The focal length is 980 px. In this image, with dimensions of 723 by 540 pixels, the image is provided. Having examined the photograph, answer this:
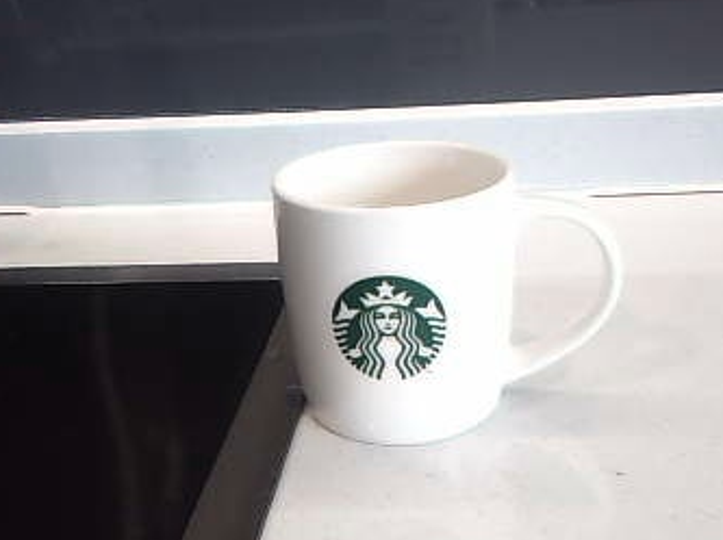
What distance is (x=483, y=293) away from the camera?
327 millimetres

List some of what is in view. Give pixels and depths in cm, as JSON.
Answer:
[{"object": "mug", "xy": [396, 289], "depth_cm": 31.8}]

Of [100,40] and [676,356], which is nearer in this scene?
[676,356]

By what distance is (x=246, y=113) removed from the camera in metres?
0.61

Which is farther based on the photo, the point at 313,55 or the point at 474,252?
the point at 313,55

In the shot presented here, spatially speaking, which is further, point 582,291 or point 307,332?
point 582,291

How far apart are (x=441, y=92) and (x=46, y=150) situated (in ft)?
0.82

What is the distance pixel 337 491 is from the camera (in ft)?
1.05

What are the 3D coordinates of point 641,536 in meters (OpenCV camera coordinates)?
(0.082, 0.078, 0.286)

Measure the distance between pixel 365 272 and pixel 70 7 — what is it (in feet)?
1.22

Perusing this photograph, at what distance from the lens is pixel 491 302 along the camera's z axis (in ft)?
1.09

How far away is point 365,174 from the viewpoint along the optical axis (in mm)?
364

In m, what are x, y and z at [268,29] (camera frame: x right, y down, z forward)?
(-0.055, -0.143, 0.593)

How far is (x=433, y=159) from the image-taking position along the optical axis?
36.4 centimetres

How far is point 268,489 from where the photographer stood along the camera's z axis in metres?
0.32

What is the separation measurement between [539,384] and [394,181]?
0.10 metres

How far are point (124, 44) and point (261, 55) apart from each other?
0.08 metres

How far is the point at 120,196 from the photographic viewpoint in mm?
631
